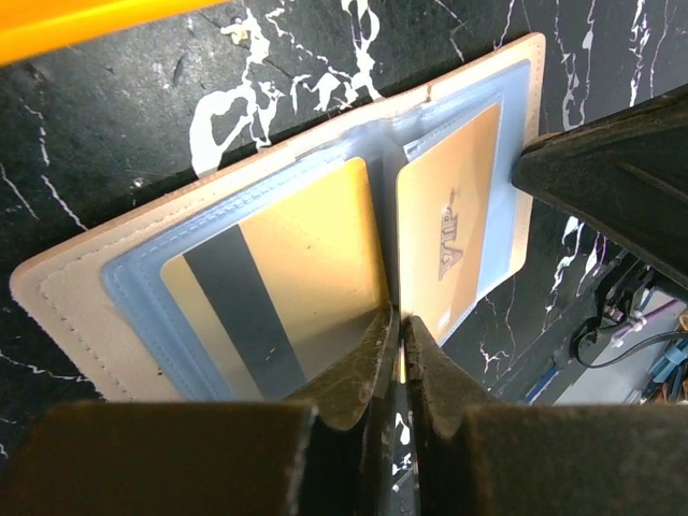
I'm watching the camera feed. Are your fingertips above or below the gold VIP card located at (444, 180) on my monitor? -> Below
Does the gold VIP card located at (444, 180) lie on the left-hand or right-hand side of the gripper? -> Right
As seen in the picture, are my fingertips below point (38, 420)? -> No
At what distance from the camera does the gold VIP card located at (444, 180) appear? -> 14.1 centimeters
